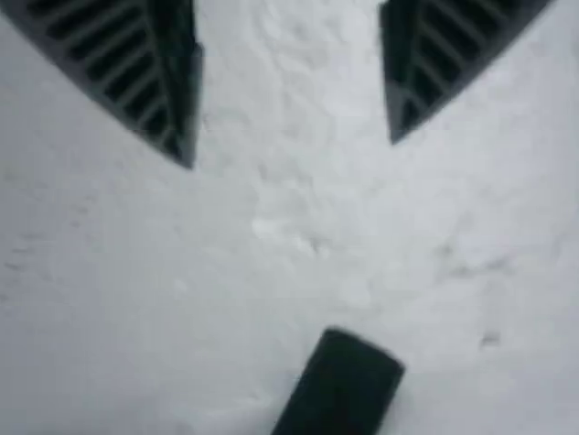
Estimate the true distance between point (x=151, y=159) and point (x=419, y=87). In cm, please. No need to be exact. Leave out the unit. 16
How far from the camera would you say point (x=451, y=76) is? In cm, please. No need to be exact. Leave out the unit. 7
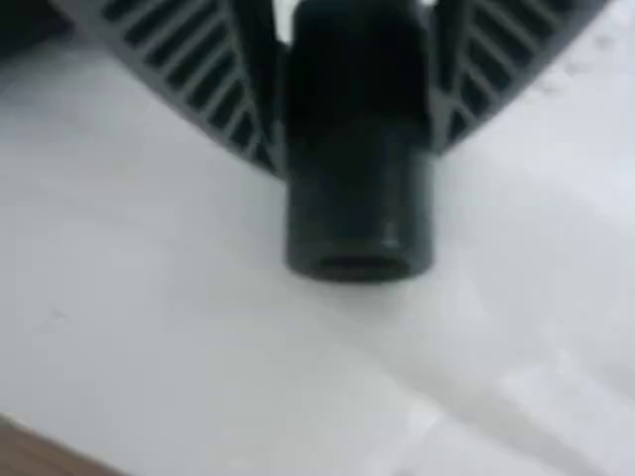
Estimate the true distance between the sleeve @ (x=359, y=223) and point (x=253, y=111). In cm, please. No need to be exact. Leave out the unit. 4
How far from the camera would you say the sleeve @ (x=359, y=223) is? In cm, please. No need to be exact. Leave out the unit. 10
